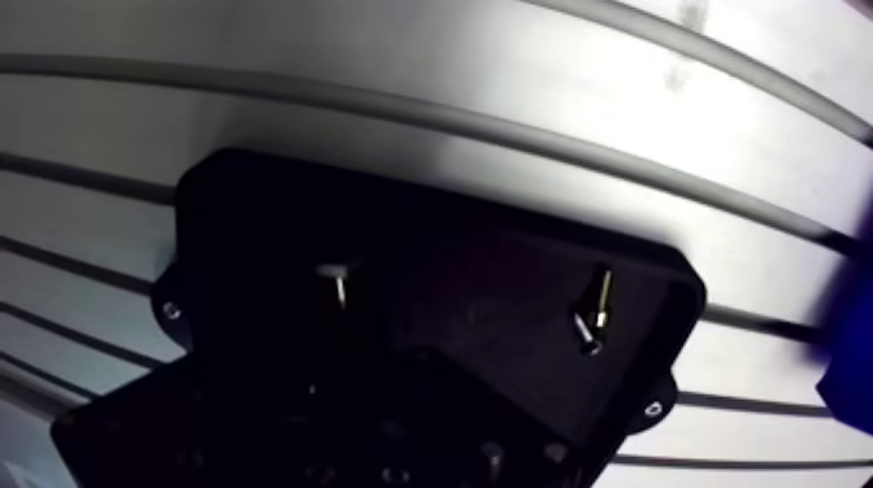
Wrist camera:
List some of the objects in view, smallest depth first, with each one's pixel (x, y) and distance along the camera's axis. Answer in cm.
metal bolt: [556, 452], 9.6 cm
metal bolt: [493, 452], 9.7 cm
metal bolt: [339, 273], 16.8 cm
black plastic part: [255, 200], 17.4 cm
metal bolt: [591, 344], 18.5 cm
black plastic part: [166, 293], 19.4 cm
metal bolt: [172, 312], 19.6 cm
black plastic part: [663, 397], 20.3 cm

